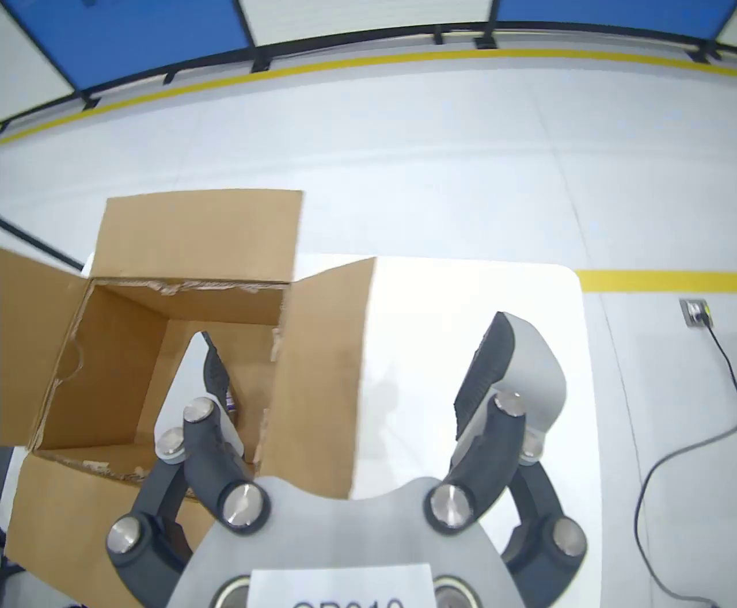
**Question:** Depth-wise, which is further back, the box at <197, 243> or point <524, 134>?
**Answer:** Point <524, 134>.

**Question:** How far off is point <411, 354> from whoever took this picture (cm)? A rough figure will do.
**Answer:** ~44 cm.

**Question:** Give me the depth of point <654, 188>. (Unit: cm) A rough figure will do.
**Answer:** ~116 cm.

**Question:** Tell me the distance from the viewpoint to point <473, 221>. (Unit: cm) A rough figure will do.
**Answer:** ~121 cm.

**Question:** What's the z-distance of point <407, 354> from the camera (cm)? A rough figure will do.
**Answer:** ~44 cm.

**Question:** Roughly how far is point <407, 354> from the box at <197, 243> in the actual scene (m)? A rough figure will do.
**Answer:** ~0.33 m.

